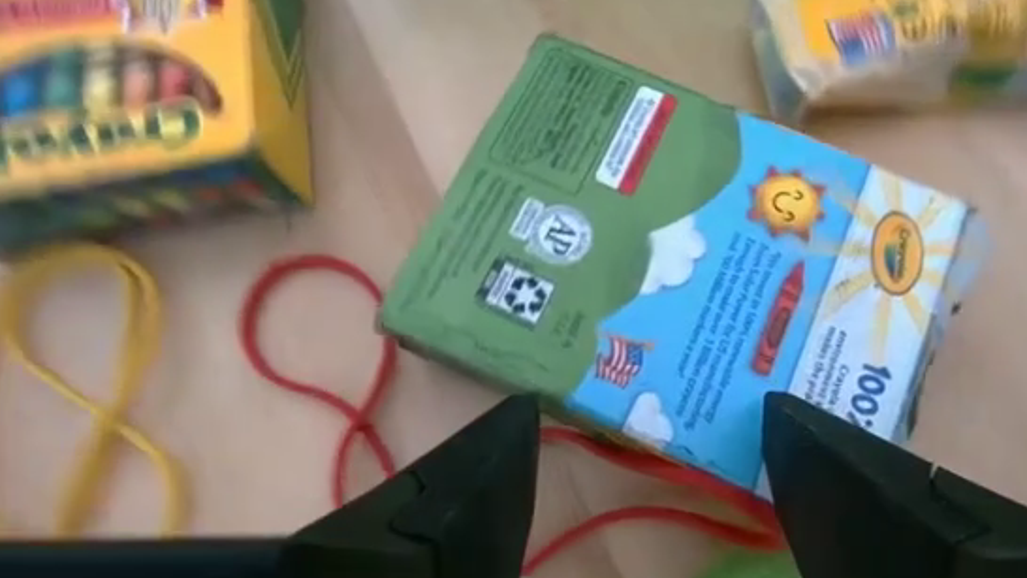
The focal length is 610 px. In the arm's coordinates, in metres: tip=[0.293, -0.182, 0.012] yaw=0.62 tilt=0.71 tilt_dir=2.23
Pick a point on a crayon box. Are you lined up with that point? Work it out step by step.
Crayon box: pixel (134, 78)
Where the gripper would land if lowered straight down: (655, 424)
Offset right in the image ≈ -0.109 m
Offset up in the image ≈ 0.073 m
Image right, in the arm's axes = (cos(yaw), sin(yaw)) = (cos(0.62), sin(0.62)) = (0.814, 0.581)
Image up, in the arm's axes = (-sin(yaw), cos(yaw)) = (-0.581, 0.814)
Move = offset right × image right + offset up × image up = -0.109 × (0.814, 0.581) + 0.073 × (-0.581, 0.814) = (-0.131, -0.004) m
Goal = tip + move = (0.293, -0.182) + (-0.131, -0.004) = (0.162, -0.186) m
Distance to move = √((-0.131)² + (-0.004)²) = 0.131 m
Lined up (within 0.02 m)? 0.131 ≥ 0.02, so no
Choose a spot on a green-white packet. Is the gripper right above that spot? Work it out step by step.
Green-white packet: pixel (678, 266)
Where the gripper would land if lowered straight down: (655, 424)
Offset right in the image ≈ 0.005 m
Offset up in the image ≈ 0.030 m
Image right, in the arm's axes = (cos(yaw), sin(yaw)) = (cos(0.62), sin(0.62)) = (0.814, 0.581)
Image up, in the arm's axes = (-sin(yaw), cos(yaw)) = (-0.581, 0.814)
Move = offset right × image right + offset up × image up = 0.005 × (0.814, 0.581) + 0.030 × (-0.581, 0.814) = (-0.013, 0.027) m
Goal = tip + move = (0.293, -0.182) + (-0.013, 0.027) = (0.280, -0.155) m
Distance to move = √((-0.013)² + 0.027²) = 0.030 m
Lined up (within 0.02 m)? 0.030 ≥ 0.02, so no
